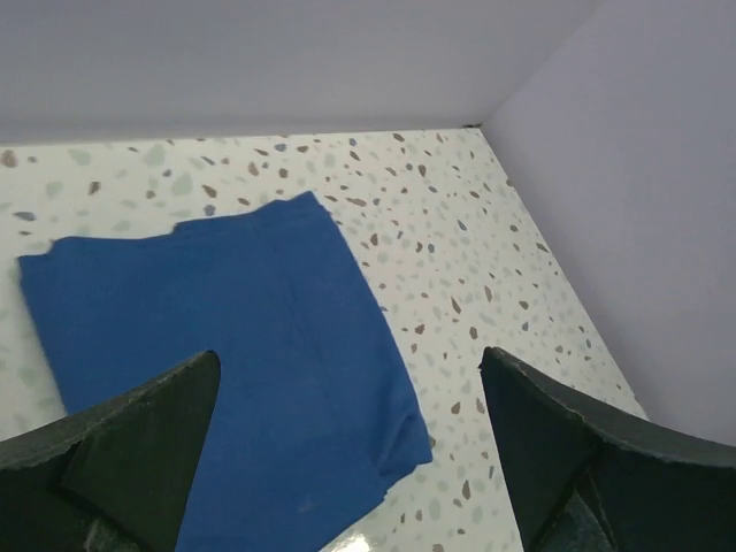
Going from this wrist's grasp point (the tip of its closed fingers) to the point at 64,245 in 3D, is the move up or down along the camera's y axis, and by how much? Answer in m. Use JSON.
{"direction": "up", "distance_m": 0.055}

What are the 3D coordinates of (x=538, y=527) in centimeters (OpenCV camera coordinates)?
(3.7, 5.6, 10.0)

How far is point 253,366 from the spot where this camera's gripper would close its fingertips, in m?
0.302

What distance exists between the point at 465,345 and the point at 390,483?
21.6 centimetres

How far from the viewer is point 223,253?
18.45 inches

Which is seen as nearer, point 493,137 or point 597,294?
point 597,294

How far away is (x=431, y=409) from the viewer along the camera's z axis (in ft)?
1.750

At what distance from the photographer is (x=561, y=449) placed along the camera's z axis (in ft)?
0.289

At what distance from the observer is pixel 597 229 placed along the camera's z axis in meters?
0.769

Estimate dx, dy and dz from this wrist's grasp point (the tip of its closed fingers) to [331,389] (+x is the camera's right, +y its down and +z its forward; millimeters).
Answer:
(-36, 85, 301)

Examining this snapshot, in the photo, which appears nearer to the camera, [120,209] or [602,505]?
[602,505]

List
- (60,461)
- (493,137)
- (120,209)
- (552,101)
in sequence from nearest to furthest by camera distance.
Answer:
(60,461) < (120,209) < (552,101) < (493,137)

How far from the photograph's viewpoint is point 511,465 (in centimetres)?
11.9

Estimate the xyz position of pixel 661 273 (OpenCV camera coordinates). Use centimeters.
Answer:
(45.6, -1.1, 70.7)

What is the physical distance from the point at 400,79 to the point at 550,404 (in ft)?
2.049

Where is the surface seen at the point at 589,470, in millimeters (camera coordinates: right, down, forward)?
(37, 33, 77)

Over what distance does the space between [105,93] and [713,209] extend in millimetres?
785

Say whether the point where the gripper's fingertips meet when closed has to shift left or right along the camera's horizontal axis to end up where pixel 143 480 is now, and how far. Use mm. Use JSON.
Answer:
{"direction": "left", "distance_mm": 42}

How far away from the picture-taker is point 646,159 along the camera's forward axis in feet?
2.258

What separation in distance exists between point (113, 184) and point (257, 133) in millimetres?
195

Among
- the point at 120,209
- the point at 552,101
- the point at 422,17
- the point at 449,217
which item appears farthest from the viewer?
the point at 552,101

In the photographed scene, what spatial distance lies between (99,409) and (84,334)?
337mm

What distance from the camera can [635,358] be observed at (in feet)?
2.514

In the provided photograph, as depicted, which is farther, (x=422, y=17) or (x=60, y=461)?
(x=422, y=17)

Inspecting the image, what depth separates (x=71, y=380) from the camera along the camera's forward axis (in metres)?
0.354

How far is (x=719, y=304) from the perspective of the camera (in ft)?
2.164

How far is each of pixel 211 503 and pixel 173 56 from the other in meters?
0.409
